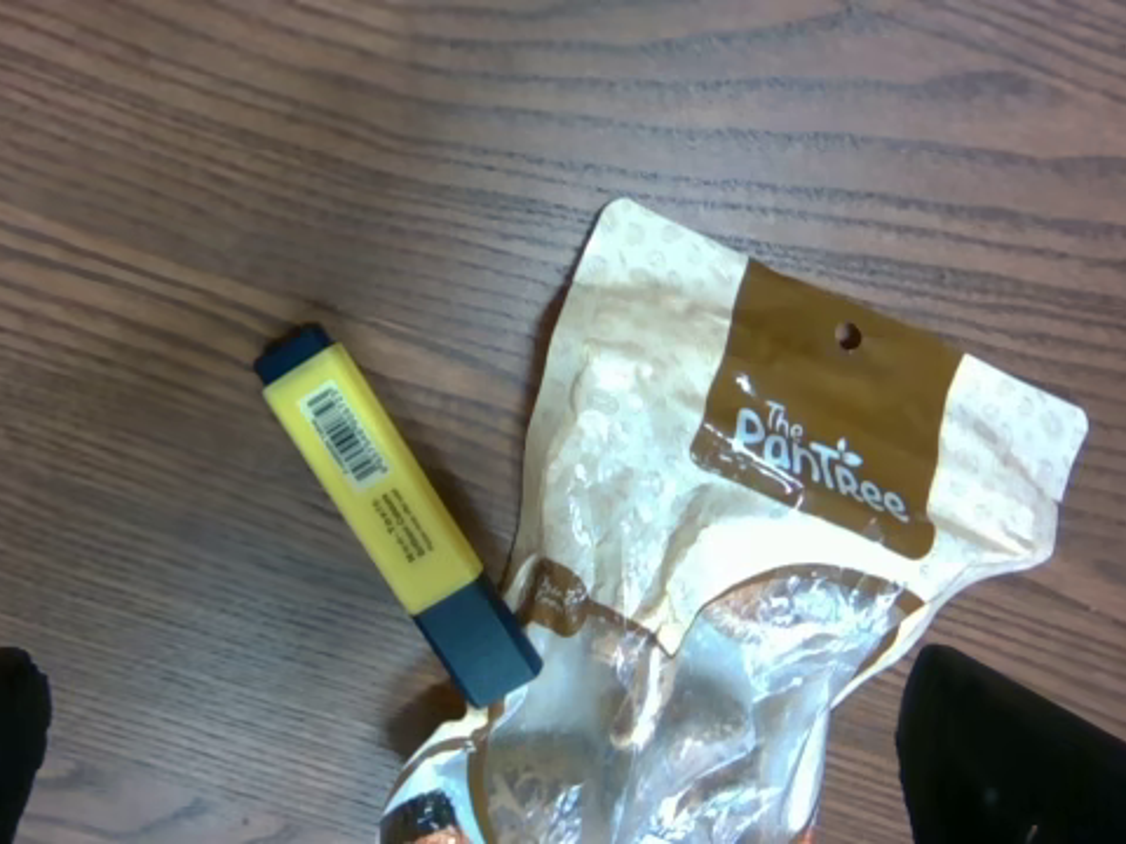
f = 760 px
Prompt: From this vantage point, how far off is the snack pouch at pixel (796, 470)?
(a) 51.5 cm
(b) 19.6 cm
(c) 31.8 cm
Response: (b)

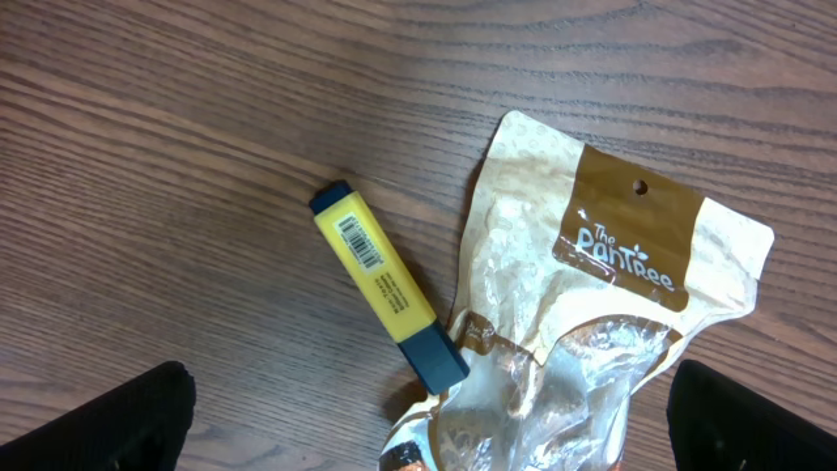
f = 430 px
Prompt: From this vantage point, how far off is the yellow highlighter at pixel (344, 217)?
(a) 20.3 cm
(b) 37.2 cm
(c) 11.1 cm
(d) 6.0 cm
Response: (a)

